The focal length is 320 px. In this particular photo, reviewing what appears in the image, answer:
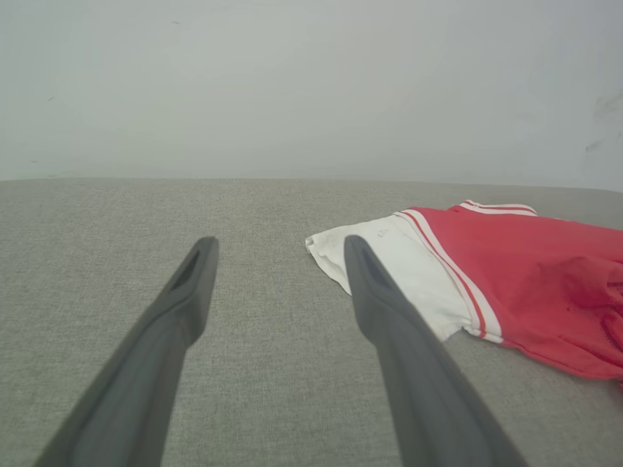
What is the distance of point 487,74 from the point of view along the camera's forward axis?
0.565 m

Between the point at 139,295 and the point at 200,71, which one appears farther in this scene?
the point at 200,71

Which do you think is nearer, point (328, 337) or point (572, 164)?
point (328, 337)

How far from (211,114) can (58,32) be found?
242mm

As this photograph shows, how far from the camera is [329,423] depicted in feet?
0.562

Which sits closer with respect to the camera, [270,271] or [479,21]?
[270,271]

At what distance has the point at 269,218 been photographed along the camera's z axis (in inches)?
12.61

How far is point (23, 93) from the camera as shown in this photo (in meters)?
0.451

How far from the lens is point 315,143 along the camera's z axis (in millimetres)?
583

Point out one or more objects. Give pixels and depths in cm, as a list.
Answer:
- pale wall (268, 85): 51.0 cm

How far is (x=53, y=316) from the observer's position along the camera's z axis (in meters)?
0.197

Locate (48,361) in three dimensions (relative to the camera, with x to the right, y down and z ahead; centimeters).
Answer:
(-15.3, 7.5, 17.4)

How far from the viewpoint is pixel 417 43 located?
513 mm

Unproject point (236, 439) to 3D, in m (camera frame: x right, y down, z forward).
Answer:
(-0.038, 0.104, 0.159)

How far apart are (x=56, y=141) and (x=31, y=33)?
16.7cm

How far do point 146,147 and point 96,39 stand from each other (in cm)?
17.4

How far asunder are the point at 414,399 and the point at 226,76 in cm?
53.8

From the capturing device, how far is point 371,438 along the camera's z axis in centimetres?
16.9
